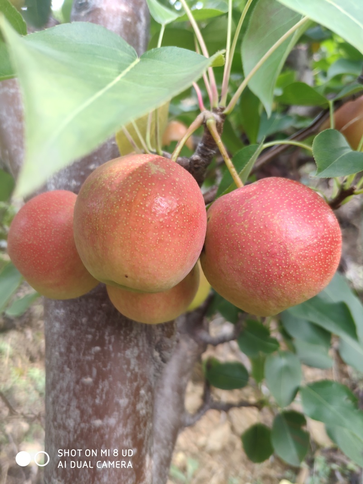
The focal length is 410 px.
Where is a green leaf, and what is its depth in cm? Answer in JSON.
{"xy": [327, 316], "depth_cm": 30.5}
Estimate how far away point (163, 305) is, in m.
0.230
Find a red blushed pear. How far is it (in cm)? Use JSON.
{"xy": [271, 246], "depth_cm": 19.3}
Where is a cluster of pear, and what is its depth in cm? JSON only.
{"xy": [172, 237], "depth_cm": 18.2}
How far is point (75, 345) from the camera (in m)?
0.271
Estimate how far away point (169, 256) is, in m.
0.183
